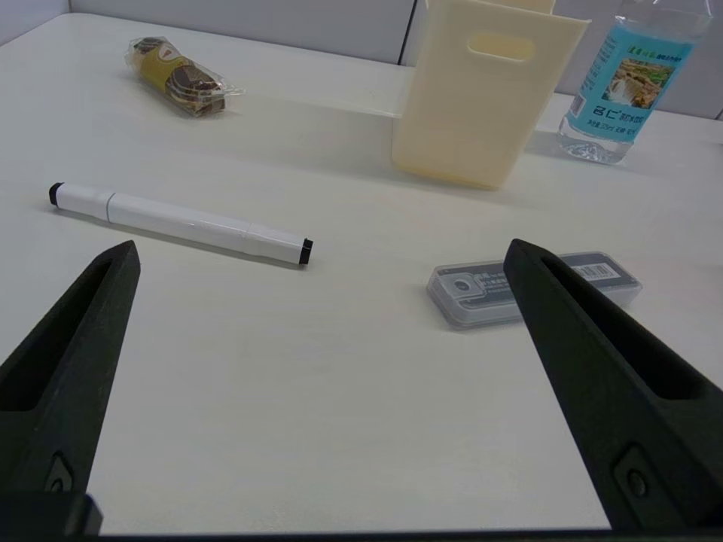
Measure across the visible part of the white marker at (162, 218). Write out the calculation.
Physical size ~ 15.3 cm
Edges: (49, 192), (309, 252)
Size in the image = sqrt((309 - 49)**2 + (252 - 192)**2) = 267 px
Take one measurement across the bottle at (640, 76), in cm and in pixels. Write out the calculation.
Physical size ~ 6.2 cm
Edges: (597, 55), (666, 90)
Size in the image = sqrt((666 - 597)**2 + (90 - 55)**2) = 77 px
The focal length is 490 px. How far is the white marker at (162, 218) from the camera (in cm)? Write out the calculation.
Distance from the camera = focal length * physical size / size in the image = 490 * 15.3 / 267 = 28.1 cm
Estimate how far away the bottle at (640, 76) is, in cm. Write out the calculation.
Distance from the camera = focal length * physical size / size in the image = 490 * 6.2 / 77 = 39.5 cm
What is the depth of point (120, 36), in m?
0.541
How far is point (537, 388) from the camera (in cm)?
22.9
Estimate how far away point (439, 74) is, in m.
0.328
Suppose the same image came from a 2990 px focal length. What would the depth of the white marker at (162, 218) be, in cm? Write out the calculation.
Distance from the camera = focal length * physical size / size in the image = 2990 * 15.3 / 267 = 171.3 cm
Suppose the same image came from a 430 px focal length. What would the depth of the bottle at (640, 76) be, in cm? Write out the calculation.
Distance from the camera = focal length * physical size / size in the image = 430 * 6.2 / 77 = 34.6 cm
